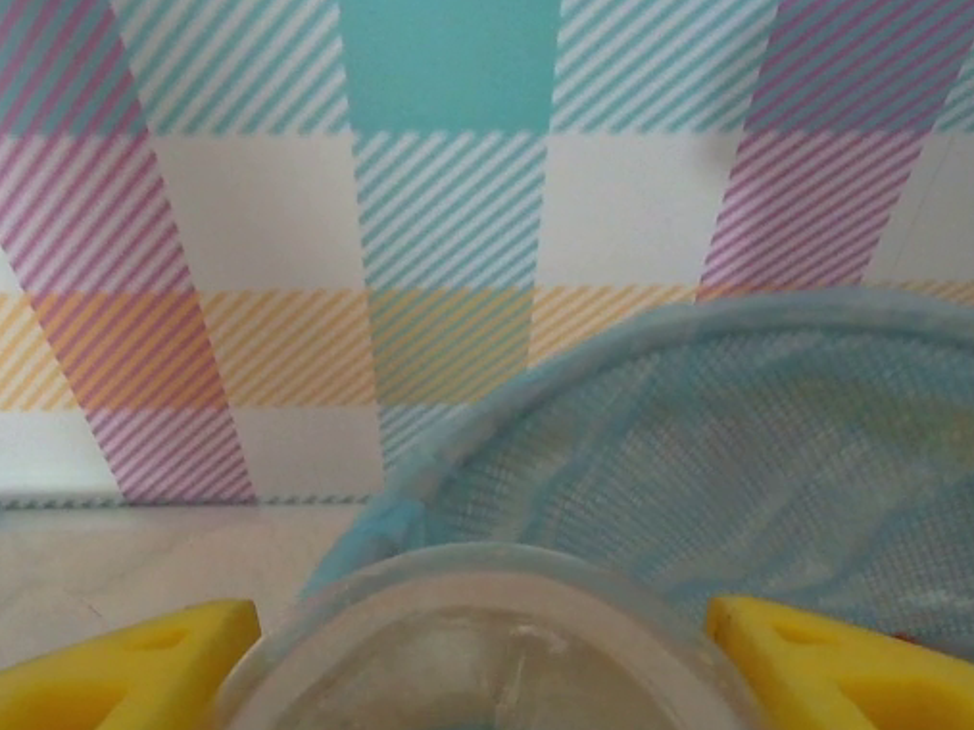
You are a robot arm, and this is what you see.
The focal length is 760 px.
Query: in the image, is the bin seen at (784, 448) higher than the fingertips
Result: Yes.
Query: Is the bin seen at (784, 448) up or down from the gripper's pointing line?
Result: Shift down.
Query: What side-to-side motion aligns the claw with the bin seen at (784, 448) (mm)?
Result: I'd say 97 mm to the right.
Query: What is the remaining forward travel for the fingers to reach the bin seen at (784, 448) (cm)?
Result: 13.0 cm forward.
